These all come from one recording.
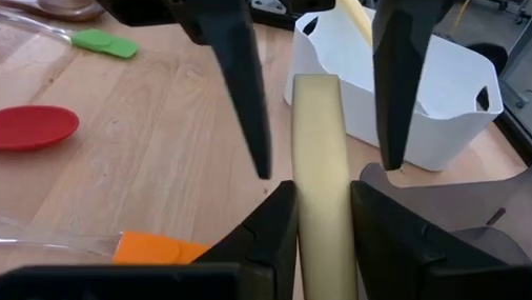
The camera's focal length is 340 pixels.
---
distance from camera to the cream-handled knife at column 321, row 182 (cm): 10.1
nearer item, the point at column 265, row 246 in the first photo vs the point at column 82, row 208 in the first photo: point at column 265, row 246 in the first photo
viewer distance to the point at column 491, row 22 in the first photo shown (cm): 330.8
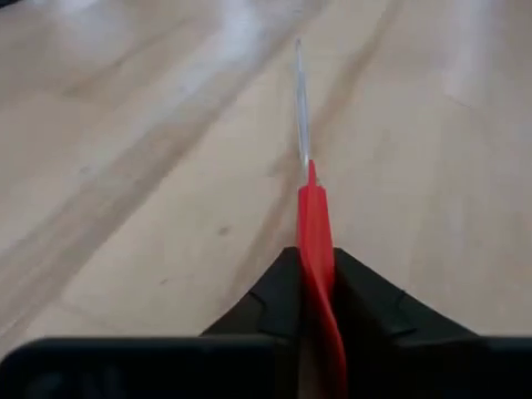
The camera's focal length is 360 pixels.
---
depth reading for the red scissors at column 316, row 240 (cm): 10.2
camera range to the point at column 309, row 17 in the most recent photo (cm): 23.9
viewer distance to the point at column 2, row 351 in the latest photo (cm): 9.4
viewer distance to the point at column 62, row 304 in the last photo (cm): 10.3
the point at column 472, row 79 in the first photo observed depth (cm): 36.2
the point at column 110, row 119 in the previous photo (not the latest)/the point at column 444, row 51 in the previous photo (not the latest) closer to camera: point at column 110, row 119 in the previous photo (not the latest)
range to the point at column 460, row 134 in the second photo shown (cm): 16.1
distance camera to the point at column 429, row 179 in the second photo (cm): 14.1
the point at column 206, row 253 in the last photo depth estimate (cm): 11.5
